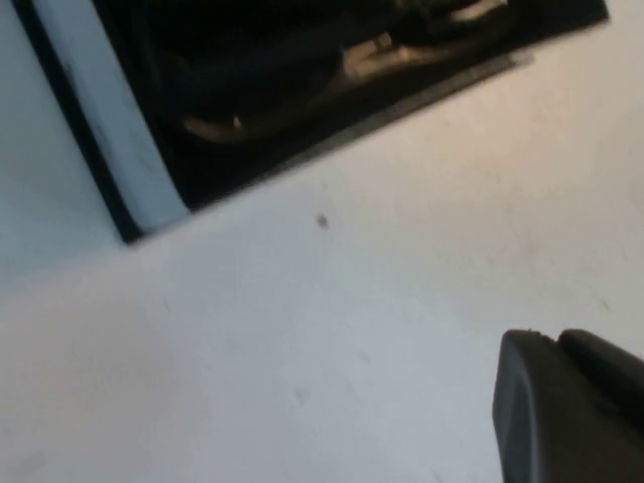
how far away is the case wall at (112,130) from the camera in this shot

0.136 m

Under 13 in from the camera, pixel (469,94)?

Yes

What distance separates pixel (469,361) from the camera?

0.207 m

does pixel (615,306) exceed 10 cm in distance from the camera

Yes

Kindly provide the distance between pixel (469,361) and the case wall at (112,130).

0.136 m

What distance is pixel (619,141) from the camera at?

0.259 m

